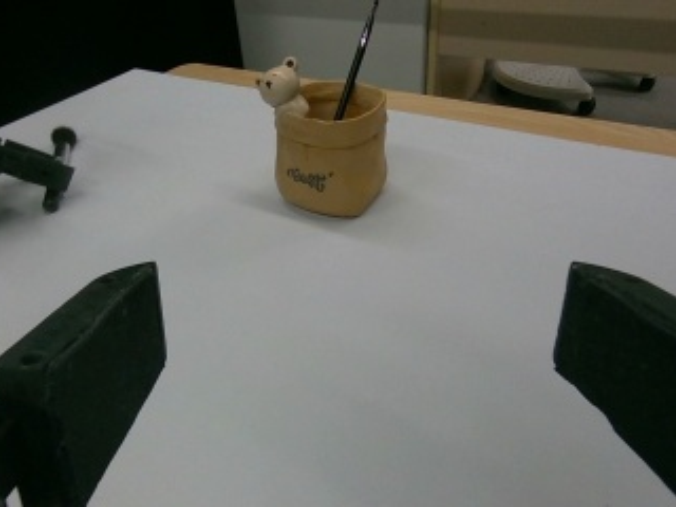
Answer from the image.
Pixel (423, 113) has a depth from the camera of 51 cm.
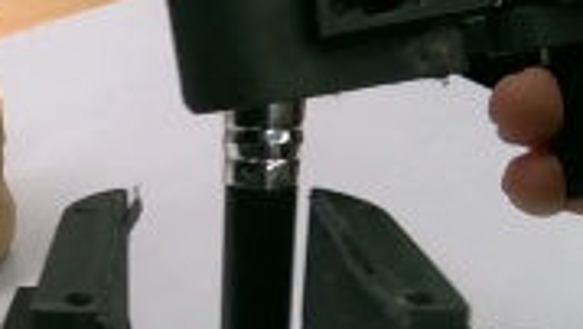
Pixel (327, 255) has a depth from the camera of 10 cm.
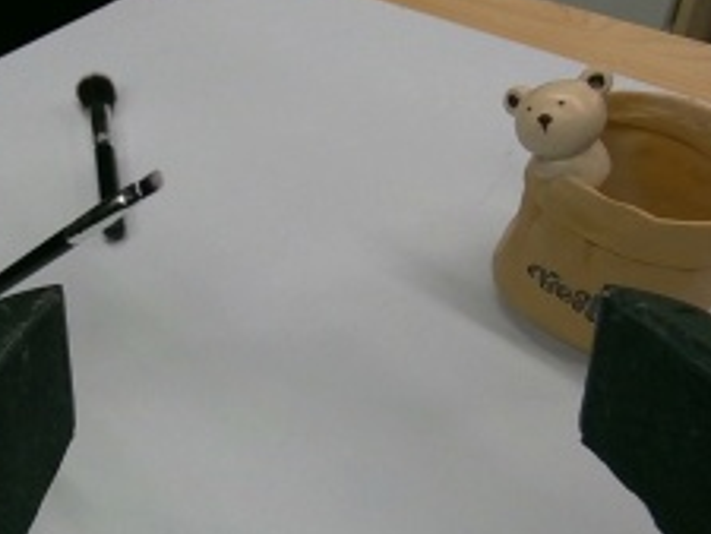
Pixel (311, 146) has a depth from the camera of 39 cm.
